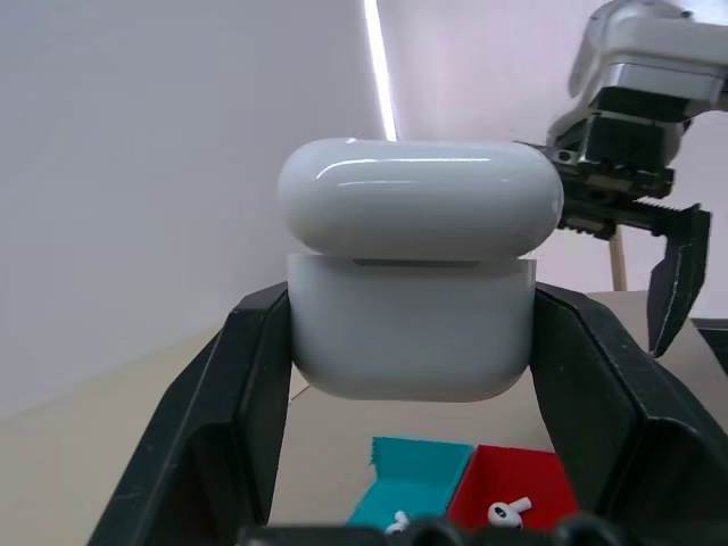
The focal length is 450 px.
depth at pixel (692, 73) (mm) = 180
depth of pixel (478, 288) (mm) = 85
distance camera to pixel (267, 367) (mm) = 75
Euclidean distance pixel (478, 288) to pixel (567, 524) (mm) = 46
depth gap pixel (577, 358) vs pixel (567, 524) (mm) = 29
